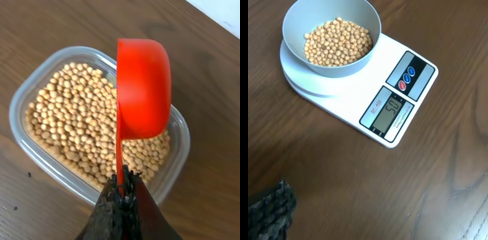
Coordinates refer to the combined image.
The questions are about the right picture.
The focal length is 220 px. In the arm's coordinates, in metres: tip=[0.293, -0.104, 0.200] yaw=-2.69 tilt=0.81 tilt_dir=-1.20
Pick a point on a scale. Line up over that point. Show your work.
Scale: pixel (402, 100)
Going straight down, the gripper lands at: (383, 198)
Gap right in the picture: about 0.023 m
Gap up in the picture: about 0.138 m
Picture right, in the arm's axes = (cos(yaw), sin(yaw)) = (cos(-2.69), sin(-2.69)) = (-0.900, -0.436)
Picture up, in the arm's axes = (-sin(yaw), cos(yaw)) = (0.436, -0.900)
Move = gap right * picture right + gap up * picture up = 0.023 * (-0.900, -0.436) + 0.138 * (0.436, -0.900) = (0.039, -0.134) m
Target = tip + move = (0.293, -0.104) + (0.039, -0.134) = (0.332, -0.238) m
Length of the move = sqrt(0.039^2 + (-0.134)^2) = 0.140 m
Lined up before moving (within 0.02 m)? 0.140 >= 0.02, so no
